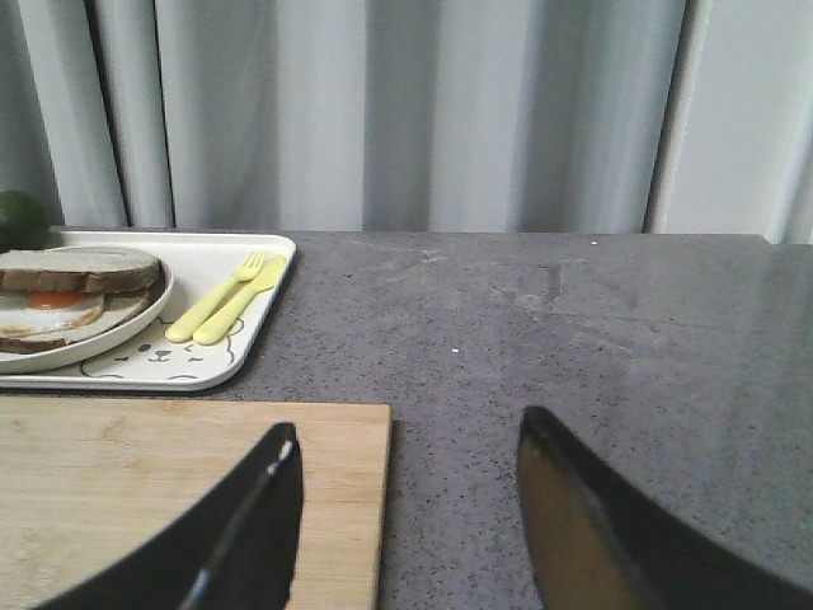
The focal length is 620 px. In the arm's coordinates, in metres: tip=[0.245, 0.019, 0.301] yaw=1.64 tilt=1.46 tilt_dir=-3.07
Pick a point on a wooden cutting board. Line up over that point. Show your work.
Wooden cutting board: at (165, 489)
Spot straight below the gripper: below the image
Offset right in the image ≈ -0.141 m
Offset up in the image ≈ 0.170 m
Image right, in the arm's axes = (cos(yaw), sin(yaw)) = (cos(1.64), sin(1.64)) = (-0.069, 0.998)
Image up, in the arm's axes = (-sin(yaw), cos(yaw)) = (-0.998, -0.069)
Move = offset right * image right + offset up * image up = -0.141 * (-0.069, 0.998) + 0.170 * (-0.998, -0.069) = (-0.160, -0.152) m
New position = tip + move = (0.245, 0.019) + (-0.160, -0.152) = (0.085, -0.133) m
Distance to move = sqrt((-0.160)^2 + (-0.152)^2) = 0.221 m
Lined up already (within 0.02 m)? 0.221 >= 0.02, so no
